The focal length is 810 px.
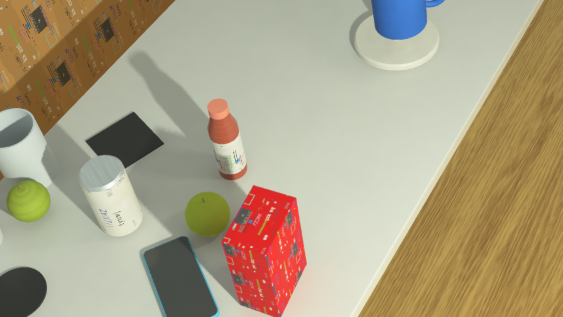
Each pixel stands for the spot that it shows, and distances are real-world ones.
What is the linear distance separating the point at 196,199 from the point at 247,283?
0.569 ft

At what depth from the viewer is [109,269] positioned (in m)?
1.18

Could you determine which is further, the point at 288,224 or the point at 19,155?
the point at 19,155

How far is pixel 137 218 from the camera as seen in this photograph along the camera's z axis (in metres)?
1.21

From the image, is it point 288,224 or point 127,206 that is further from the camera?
point 127,206

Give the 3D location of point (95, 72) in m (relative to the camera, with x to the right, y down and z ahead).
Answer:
(-0.431, -0.198, 1.864)

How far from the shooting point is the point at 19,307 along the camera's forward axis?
45.48 inches

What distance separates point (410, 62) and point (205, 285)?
20.63 inches

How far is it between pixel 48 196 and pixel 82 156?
0.11 meters

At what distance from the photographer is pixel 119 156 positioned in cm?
131.8

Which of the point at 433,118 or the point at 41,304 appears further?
the point at 433,118

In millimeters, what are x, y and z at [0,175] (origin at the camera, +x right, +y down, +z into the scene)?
(-597, 35, 1711)

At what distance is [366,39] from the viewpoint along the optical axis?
4.636 feet

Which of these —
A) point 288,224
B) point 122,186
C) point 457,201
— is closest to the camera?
point 288,224

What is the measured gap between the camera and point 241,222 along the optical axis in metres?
1.01

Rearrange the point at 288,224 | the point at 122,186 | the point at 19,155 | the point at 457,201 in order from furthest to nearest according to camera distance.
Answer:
1. the point at 457,201
2. the point at 19,155
3. the point at 122,186
4. the point at 288,224

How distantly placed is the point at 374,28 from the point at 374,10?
0.27 m

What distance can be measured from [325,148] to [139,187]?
0.989 ft

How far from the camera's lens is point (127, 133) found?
4.427 feet

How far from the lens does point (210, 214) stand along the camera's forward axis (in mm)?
1157

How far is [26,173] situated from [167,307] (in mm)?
329

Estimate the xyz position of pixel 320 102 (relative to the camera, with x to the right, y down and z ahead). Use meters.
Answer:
(0.066, -0.093, 1.349)

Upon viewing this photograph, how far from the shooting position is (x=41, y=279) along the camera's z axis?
3.876ft
